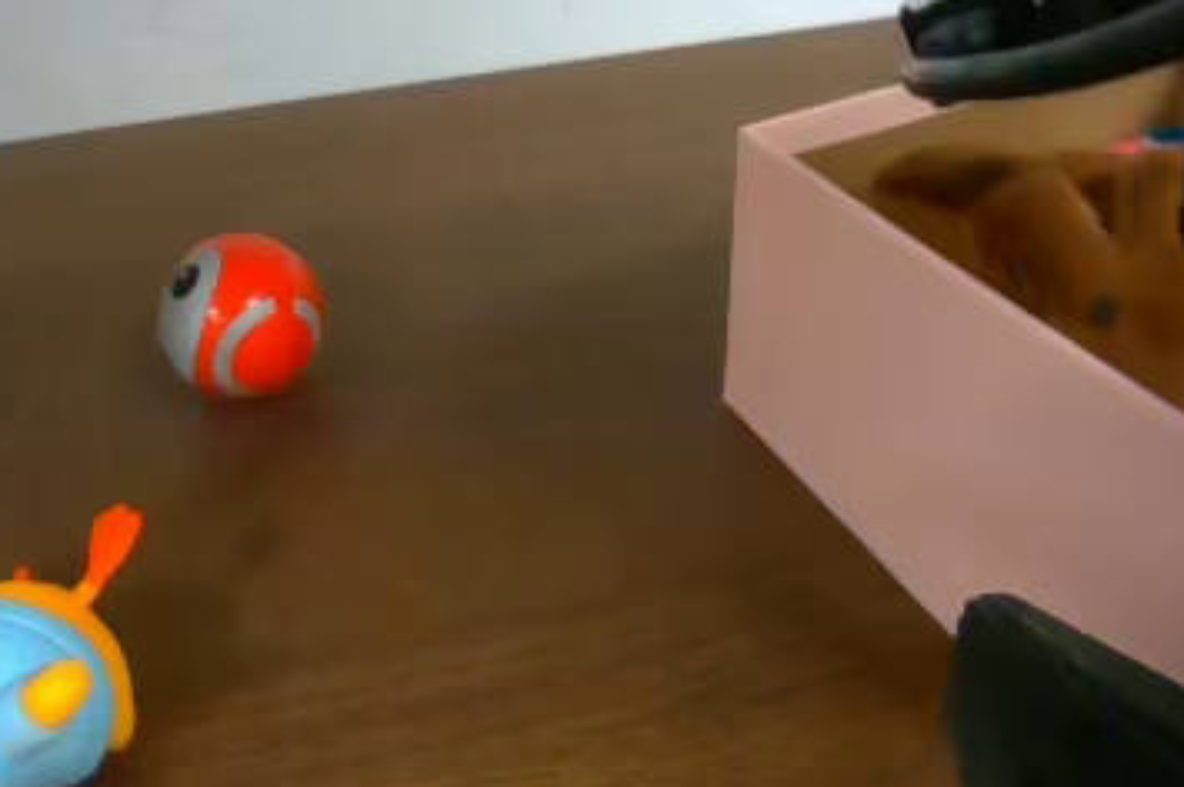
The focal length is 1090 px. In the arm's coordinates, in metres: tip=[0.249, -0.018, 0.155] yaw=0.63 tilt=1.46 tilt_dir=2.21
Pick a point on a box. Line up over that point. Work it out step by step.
Box: at (998, 461)
Going straight down, the gripper lands: below the image
Gap right in the image ≈ 0.119 m
Gap up in the image ≈ 0.127 m
Image right, in the arm's axes = (cos(yaw), sin(yaw)) = (cos(0.63), sin(0.63)) = (0.808, 0.589)
Image up, in the arm's axes = (-sin(yaw), cos(yaw)) = (-0.589, 0.808)
Move = gap right * image right + gap up * image up = 0.119 * (0.808, 0.589) + 0.127 * (-0.589, 0.808) = (0.021, 0.173) m
Goal = tip + move = (0.249, -0.018) + (0.021, 0.173) = (0.270, 0.155) m
Length of the move = sqrt(0.021^2 + 0.173^2) = 0.174 m
Already lined up (within 0.02 m)? 0.174 >= 0.02, so no
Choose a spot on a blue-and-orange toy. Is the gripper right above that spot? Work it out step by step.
Blue-and-orange toy: at (21, 668)
Going straight down, the gripper lands: below the image
Gap right in the image ≈ -0.109 m
Gap up in the image ≈ 0.095 m
Image right, in the arm's axes = (cos(yaw), sin(yaw)) = (cos(0.63), sin(0.63)) = (0.808, 0.589)
Image up, in the arm's axes = (-sin(yaw), cos(yaw)) = (-0.589, 0.808)
Move = gap right * image right + gap up * image up = -0.109 * (0.808, 0.589) + 0.095 * (-0.589, 0.808) = (-0.144, 0.013) m
Goal = tip + move = (0.249, -0.018) + (-0.144, 0.013) = (0.105, -0.005) m
Length of the move = sqrt((-0.144)^2 + 0.013^2) = 0.145 m
Lined up (within 0.02 m)? 0.145 >= 0.02, so no
